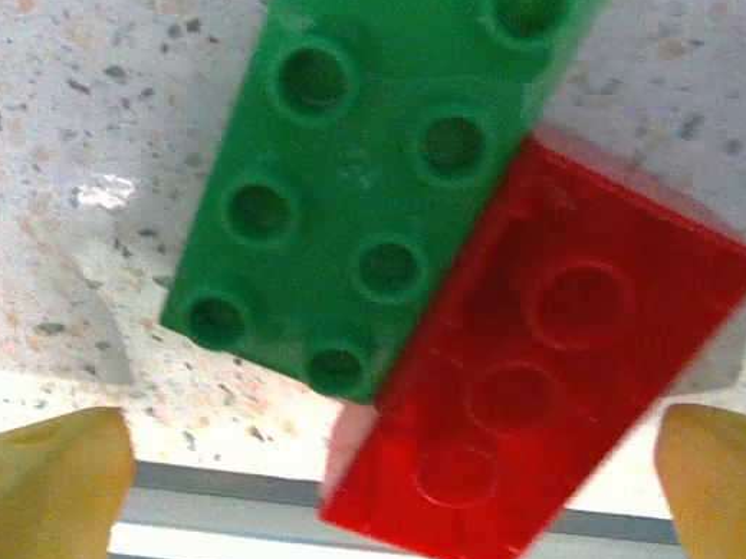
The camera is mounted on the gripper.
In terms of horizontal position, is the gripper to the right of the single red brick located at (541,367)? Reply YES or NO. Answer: NO.
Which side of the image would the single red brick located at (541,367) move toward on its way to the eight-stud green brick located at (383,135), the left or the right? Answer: left
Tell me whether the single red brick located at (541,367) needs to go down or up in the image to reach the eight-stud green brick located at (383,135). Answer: up
